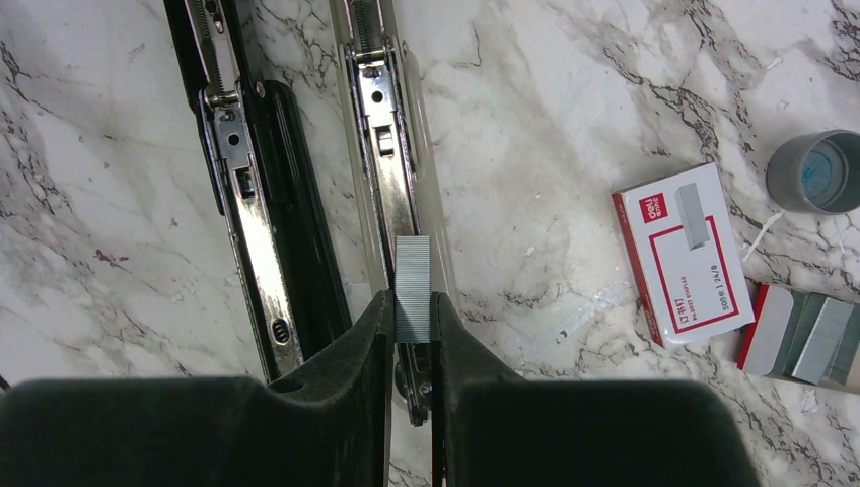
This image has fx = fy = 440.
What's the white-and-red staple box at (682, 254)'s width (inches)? 1.6 inches.
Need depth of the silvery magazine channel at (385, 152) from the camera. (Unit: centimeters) 15.9 centimeters.
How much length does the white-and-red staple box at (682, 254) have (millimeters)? 68 millimeters.
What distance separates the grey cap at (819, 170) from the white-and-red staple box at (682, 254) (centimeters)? 6.0 centimeters.
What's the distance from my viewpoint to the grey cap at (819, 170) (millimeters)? 169 millimeters.
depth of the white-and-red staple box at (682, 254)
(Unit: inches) 6.9 inches.
